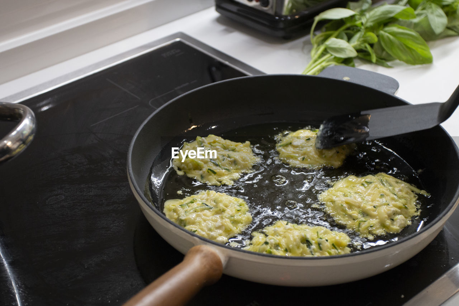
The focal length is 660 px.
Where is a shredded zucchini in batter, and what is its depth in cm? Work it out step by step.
Location: (372, 204)
Edges: (319, 199), (419, 206)
Apparent size = √((419 − 319)² + (206 − 199)²) = 100 px
Actual size ≈ 8.8 cm
Distance from the camera = focal length × actual size ÷ apparent size = 660 × 8.8 ÷ 100 = 58.1 cm
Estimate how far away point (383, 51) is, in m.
0.80
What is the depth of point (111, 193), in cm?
60.9
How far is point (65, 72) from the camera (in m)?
0.80
